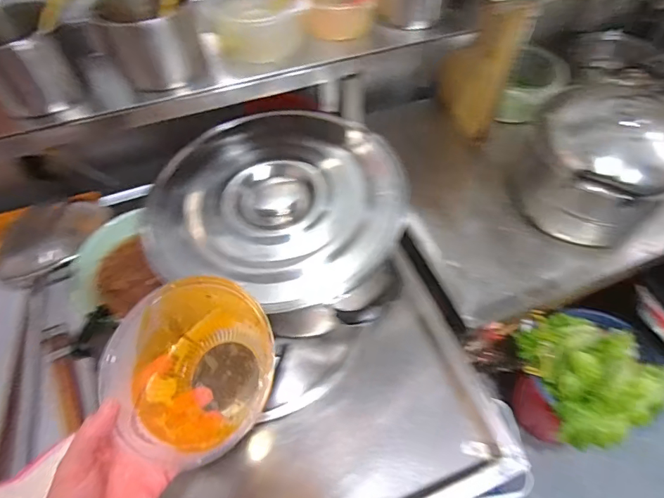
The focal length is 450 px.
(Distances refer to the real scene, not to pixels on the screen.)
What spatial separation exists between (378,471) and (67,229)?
57.5cm

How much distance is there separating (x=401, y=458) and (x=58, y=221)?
0.611 m

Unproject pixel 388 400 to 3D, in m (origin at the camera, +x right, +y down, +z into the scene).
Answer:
(0.080, 0.212, 0.622)

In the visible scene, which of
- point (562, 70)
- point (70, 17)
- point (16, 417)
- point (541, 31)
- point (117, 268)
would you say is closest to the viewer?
point (70, 17)

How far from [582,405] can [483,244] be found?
52.3 centimetres

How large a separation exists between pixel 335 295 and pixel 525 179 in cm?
41.8

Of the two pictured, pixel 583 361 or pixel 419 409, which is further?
pixel 583 361

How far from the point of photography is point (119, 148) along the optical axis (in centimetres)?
83.4

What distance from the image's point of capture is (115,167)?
2.802 feet

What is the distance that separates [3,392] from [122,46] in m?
0.494

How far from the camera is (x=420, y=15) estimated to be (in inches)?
27.06

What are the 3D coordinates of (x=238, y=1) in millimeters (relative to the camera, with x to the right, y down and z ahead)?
(-125, -332, 605)

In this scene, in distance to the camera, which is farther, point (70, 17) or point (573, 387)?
point (573, 387)

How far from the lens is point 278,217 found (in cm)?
64.0

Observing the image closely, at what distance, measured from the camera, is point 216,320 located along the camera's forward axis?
43.1cm

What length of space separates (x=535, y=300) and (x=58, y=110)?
28.69 inches

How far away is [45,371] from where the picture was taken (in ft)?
1.998

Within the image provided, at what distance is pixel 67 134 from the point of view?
2.425ft

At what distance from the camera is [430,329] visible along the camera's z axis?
0.661 m

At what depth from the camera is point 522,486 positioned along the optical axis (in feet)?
3.348

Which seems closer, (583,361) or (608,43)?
(608,43)

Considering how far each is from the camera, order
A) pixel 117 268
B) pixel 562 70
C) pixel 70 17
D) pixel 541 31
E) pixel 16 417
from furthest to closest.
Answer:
pixel 541 31, pixel 562 70, pixel 117 268, pixel 16 417, pixel 70 17

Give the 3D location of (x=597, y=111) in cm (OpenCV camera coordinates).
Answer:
(40.1, -20.7, 65.9)
